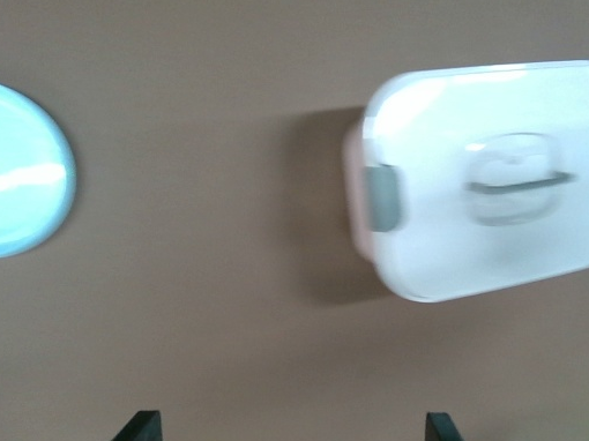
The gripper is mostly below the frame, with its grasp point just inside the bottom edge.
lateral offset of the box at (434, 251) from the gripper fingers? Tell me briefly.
Roughly 5.1 in to the right.
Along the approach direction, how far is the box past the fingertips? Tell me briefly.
Looks like 12.5 in.
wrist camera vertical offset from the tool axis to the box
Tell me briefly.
I'd say 2.1 in up.
